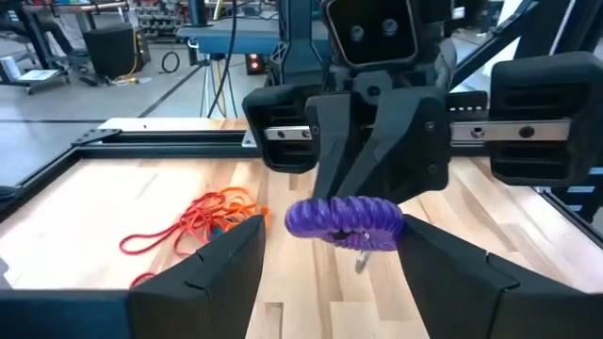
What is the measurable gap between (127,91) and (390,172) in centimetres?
421.4

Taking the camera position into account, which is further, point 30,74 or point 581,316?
point 30,74

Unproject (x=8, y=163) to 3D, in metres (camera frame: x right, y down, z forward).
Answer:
(-2.195, -0.067, 2.238)

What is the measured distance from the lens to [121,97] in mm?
3474

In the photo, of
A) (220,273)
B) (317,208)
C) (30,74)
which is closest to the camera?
(220,273)

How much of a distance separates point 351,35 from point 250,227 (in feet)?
0.426

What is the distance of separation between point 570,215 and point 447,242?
0.443 metres

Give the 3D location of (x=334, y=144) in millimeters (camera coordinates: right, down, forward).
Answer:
(15, -14, 152)

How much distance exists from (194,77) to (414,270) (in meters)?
4.472

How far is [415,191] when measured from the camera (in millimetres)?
162

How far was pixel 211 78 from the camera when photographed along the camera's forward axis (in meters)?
1.059

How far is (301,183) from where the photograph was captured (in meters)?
0.460

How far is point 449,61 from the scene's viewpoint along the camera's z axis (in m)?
0.210

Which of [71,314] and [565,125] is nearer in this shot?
[71,314]

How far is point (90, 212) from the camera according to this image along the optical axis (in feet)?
1.314

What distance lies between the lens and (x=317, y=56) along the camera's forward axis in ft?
1.438

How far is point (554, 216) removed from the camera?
0.395 metres

